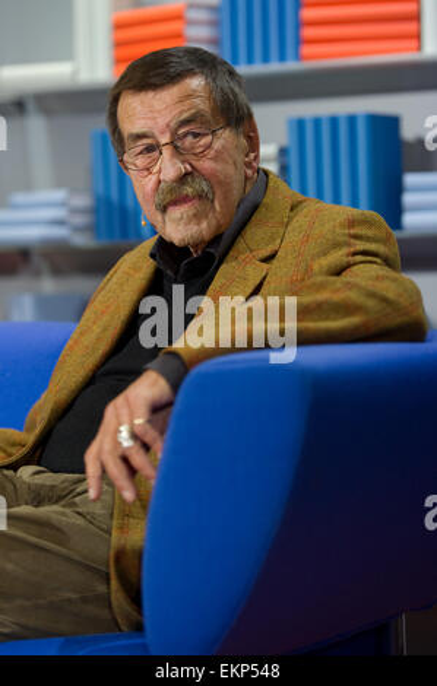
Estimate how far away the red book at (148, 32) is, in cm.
329.1
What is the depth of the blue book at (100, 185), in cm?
337.9
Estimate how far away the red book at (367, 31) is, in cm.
317.8
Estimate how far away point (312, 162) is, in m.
3.111
